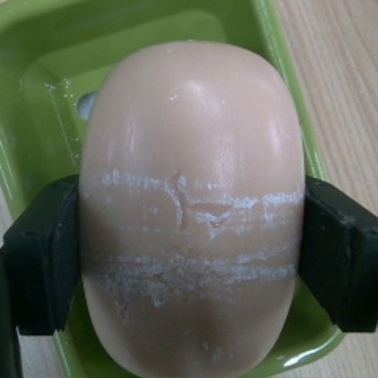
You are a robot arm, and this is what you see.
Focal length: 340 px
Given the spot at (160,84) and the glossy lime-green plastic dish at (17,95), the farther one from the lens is the glossy lime-green plastic dish at (17,95).
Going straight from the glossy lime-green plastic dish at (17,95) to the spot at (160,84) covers 6.0 cm.
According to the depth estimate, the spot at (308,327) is 10.8 cm from the camera.
